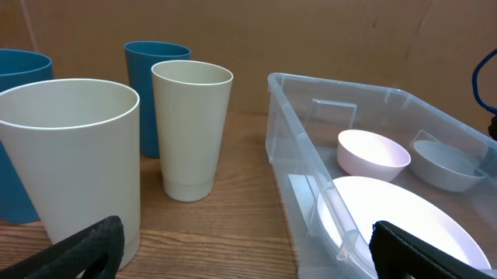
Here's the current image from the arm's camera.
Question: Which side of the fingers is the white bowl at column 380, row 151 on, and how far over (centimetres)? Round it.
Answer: It comes to 24 centimetres to the right.

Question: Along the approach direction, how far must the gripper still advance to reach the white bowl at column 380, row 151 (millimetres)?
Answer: 341 millimetres.

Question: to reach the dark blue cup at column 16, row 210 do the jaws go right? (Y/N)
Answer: N

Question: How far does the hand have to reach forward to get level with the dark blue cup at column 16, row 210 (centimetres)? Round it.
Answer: 13 centimetres ahead.

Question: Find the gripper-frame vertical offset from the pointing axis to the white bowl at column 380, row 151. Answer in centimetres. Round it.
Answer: The TCP, moving up or down in the gripper's frame to center on the white bowl at column 380, row 151, needs to go 15 centimetres down.

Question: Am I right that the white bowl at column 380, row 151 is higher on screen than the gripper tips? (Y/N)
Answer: Y.

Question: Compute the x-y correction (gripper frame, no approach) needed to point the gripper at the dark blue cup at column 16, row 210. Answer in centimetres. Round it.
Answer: The gripper should go 24 centimetres to the left and 11 centimetres down.

